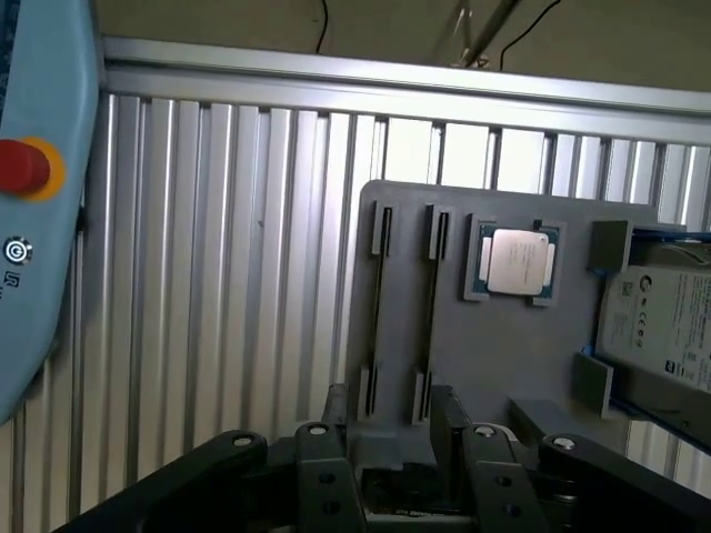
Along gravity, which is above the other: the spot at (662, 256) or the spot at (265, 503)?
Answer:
the spot at (265, 503)
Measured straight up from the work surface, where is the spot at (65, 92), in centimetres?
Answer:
4.9 cm
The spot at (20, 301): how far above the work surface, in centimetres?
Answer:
4.3 cm
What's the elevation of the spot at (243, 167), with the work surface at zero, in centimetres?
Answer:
0.0 cm
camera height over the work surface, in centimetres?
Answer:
30.4 cm
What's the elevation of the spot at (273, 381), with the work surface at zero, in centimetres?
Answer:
0.0 cm
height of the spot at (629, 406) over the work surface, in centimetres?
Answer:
4.3 cm
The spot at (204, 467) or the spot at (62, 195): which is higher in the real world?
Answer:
the spot at (204, 467)
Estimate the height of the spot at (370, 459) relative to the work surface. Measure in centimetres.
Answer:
3.1 cm
